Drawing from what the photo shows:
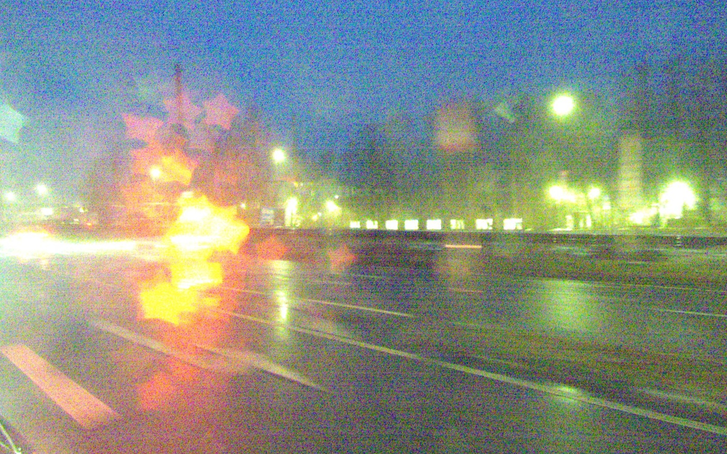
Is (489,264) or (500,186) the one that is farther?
(500,186)

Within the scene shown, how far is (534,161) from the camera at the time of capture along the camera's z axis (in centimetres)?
4420

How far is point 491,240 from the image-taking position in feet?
64.5

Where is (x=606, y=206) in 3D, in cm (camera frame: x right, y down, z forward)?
(2104, -180, 3886)

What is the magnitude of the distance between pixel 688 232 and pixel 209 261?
71.0 feet

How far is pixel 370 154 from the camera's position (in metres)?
57.5

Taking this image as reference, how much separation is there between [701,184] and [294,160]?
54.1 m

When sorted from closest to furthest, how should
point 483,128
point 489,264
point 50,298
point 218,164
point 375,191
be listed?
point 50,298
point 489,264
point 483,128
point 375,191
point 218,164

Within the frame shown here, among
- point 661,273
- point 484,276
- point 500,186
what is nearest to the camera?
point 661,273

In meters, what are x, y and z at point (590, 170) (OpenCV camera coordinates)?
(21.46, -5.26, 42.33)

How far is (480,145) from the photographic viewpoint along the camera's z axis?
48.8 metres

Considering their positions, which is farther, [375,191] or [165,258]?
[375,191]

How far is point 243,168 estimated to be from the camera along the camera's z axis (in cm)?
7479

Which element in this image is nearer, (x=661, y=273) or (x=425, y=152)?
(x=661, y=273)

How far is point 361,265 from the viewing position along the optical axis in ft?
50.5

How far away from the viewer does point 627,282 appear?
10.5m

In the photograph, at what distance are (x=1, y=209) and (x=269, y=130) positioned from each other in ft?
129

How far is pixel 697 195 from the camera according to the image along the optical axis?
44.4 meters

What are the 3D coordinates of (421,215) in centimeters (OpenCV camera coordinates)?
(657, -123, 5062)

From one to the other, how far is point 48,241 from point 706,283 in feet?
116

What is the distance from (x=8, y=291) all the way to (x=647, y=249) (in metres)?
17.1

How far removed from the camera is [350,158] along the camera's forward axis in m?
66.0

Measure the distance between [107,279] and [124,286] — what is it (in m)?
2.03
